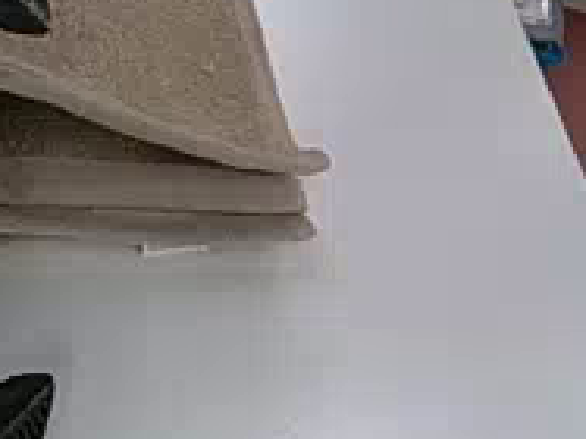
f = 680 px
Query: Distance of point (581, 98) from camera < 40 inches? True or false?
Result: false
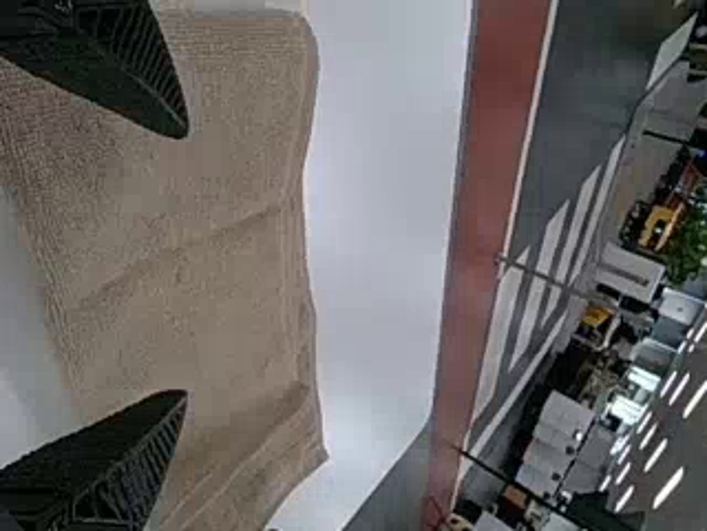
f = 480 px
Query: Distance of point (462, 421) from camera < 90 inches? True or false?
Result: false
